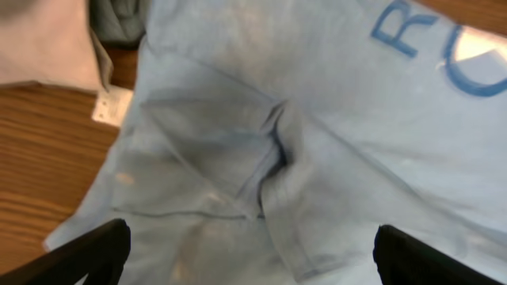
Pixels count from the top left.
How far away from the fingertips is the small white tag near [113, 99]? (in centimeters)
14.3 cm.
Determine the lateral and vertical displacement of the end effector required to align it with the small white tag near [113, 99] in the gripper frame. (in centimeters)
9.7 cm left; 2.1 cm up.
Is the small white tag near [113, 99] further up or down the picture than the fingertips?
Up.
